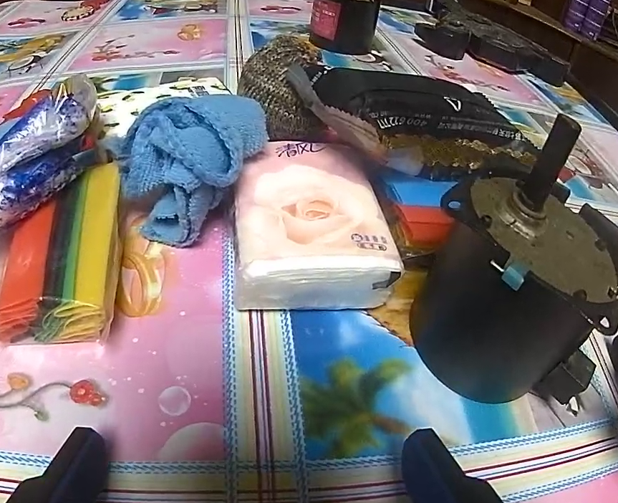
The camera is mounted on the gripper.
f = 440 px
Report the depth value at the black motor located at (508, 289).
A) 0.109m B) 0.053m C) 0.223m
A

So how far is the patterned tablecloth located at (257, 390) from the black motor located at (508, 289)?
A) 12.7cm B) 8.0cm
B

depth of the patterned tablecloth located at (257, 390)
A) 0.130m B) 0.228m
A

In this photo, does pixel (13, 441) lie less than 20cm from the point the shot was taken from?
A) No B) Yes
B

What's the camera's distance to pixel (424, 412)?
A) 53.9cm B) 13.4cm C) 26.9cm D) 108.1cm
B

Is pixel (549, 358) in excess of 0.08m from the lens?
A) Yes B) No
A

